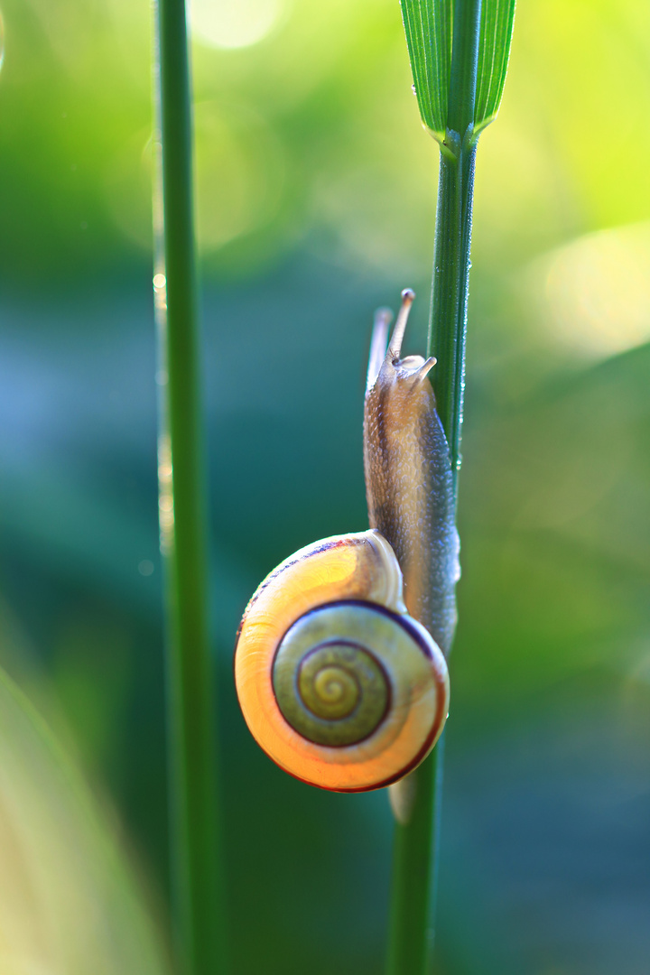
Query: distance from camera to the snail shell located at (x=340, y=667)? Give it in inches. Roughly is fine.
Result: 3 inches
